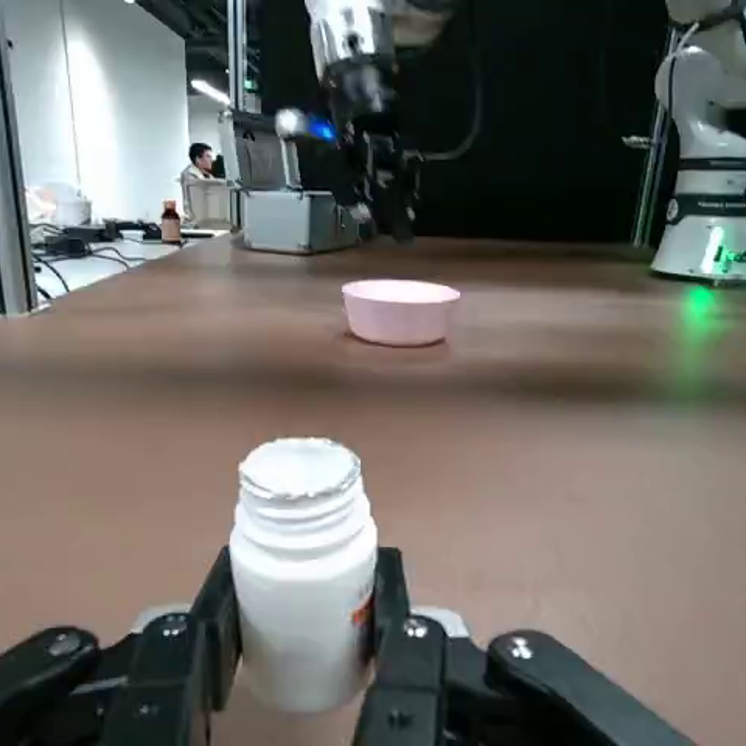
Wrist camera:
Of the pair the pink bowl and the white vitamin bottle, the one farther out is the pink bowl.
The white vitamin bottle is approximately 30 millimetres in width.
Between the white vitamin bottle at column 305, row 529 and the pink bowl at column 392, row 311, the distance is 458 millimetres.
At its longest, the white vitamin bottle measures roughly 62 millimetres.
